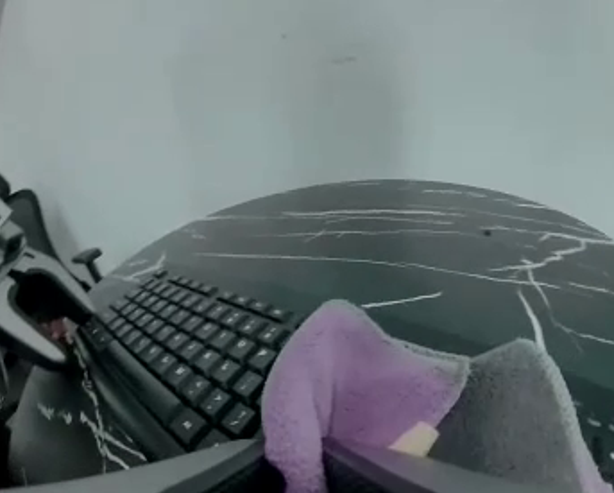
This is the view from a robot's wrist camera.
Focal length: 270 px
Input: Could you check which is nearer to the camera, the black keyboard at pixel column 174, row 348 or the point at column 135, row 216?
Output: the black keyboard at pixel column 174, row 348
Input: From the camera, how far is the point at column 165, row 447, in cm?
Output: 10.8 centimetres
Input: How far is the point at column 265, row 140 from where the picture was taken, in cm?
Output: 69.2 centimetres
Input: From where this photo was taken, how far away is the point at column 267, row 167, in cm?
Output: 71.7 centimetres
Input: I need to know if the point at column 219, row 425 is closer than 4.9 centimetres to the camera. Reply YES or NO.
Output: NO
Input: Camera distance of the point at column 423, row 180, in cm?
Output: 61.6 centimetres
